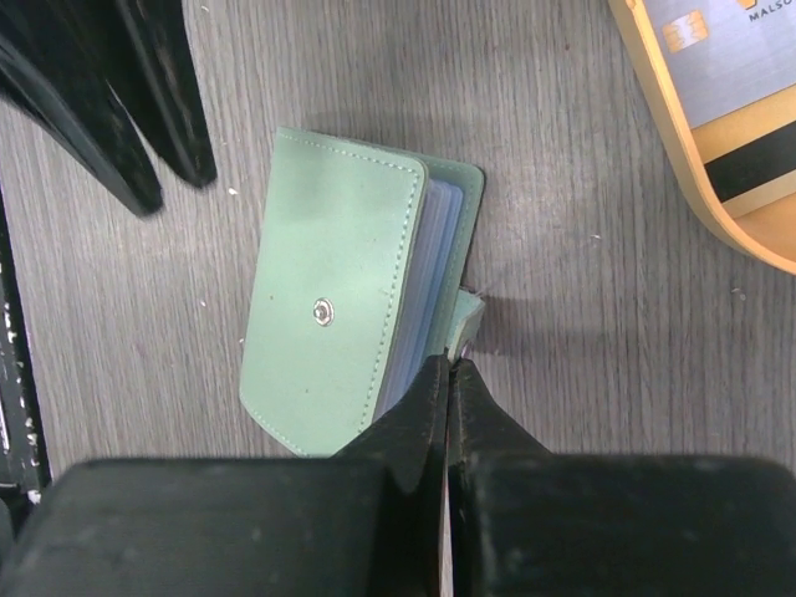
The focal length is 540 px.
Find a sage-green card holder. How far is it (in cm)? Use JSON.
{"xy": [348, 185], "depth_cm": 15.7}
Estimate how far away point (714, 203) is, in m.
0.13
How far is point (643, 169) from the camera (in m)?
0.17
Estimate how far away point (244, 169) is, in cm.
21.1
